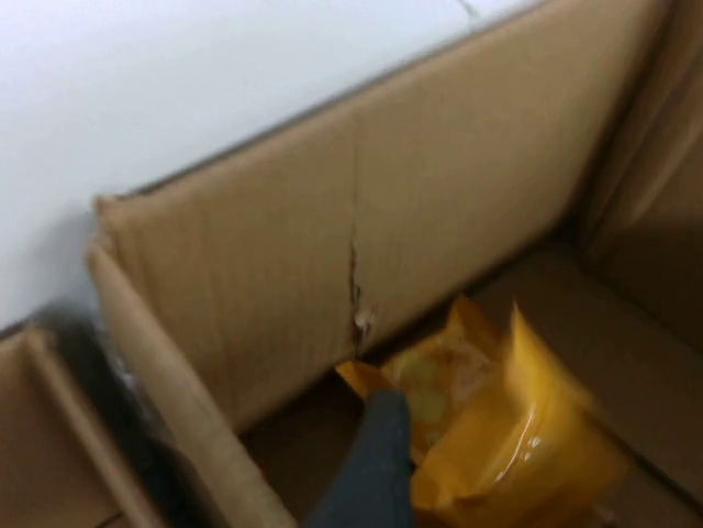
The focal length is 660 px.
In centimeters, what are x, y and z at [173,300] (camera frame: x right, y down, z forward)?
(-5.7, 0.9, 21.9)

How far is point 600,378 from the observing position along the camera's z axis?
346 millimetres

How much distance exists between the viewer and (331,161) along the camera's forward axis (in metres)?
0.22

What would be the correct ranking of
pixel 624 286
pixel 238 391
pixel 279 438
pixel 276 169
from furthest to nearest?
pixel 624 286
pixel 279 438
pixel 238 391
pixel 276 169

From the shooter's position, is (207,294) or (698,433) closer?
(207,294)

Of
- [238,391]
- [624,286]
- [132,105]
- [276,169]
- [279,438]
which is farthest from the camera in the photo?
[624,286]

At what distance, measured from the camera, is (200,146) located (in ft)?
0.68

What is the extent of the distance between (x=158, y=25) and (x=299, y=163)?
6.0 cm

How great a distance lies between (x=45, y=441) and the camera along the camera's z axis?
9.31 inches

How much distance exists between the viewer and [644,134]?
0.31 meters

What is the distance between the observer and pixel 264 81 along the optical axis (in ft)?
0.68

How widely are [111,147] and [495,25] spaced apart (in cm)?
14.3

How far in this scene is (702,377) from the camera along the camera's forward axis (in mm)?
350

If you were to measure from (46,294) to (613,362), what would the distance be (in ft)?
0.91

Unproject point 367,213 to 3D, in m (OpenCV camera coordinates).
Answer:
(0.008, -0.023, 0.255)

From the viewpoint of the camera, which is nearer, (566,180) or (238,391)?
(238,391)

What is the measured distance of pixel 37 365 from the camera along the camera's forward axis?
0.20m

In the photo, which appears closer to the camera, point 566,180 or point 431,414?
point 431,414

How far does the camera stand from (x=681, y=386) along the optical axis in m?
0.35

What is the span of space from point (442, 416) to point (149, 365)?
0.17 meters

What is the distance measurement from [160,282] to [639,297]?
27.2cm

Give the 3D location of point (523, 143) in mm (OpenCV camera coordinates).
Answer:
(77, -57, 293)

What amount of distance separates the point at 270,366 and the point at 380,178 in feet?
0.33
